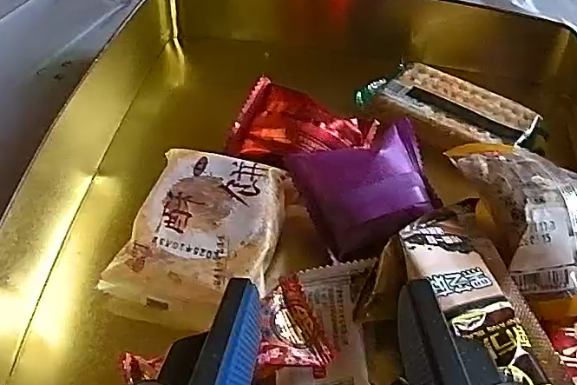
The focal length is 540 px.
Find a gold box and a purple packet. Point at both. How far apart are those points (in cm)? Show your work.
Gold box: at (34, 330), depth ~ 19.9 cm
Purple packet: at (362, 196), depth ~ 23.3 cm
Gap across the image ~ 15.5 cm
Depth gap = 23.3 - 19.9 = 3.4 cm
Distance = sqrt(gap across the image**2 + depth gap**2) = sqrt(15.5**2 + 3.4**2) = 15.9 cm
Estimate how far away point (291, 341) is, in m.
0.186
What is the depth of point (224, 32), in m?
0.351
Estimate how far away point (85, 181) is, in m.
0.255
